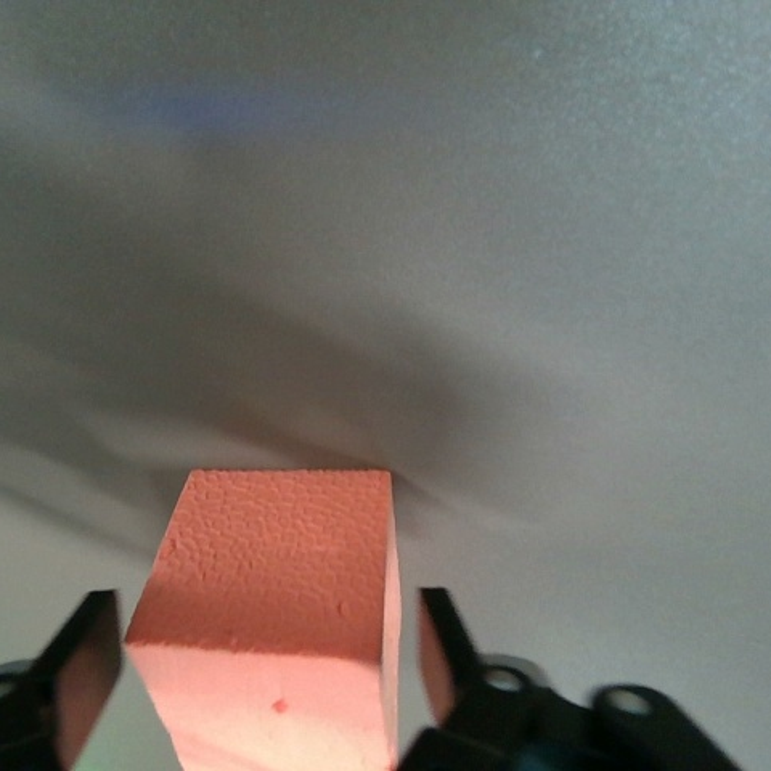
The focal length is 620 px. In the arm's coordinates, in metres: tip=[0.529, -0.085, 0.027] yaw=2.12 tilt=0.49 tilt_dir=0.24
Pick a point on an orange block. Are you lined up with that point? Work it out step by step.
Orange block: pixel (277, 611)
Going straight down, the gripper lands at: (269, 614)
Offset right in the picture ≈ 0.006 m
Offset up in the picture ≈ 0.023 m
Picture right, in the arm's axes = (cos(yaw), sin(yaw)) = (cos(2.12), sin(2.12)) = (-0.522, 0.853)
Picture up, in the arm's axes = (-sin(yaw), cos(yaw)) = (-0.853, -0.522)
Move = offset right · picture right + offset up · picture up = 0.006 · (-0.522, 0.853) + 0.023 · (-0.853, -0.522) = (-0.023, -0.007) m
Goal = tip + move = (0.529, -0.085) + (-0.023, -0.007) = (0.506, -0.092) m
Length of the move = √((-0.023)² + (-0.007)²) = 0.024 m
Lined up (within 0.02 m)? 0.024 ≥ 0.02, so no
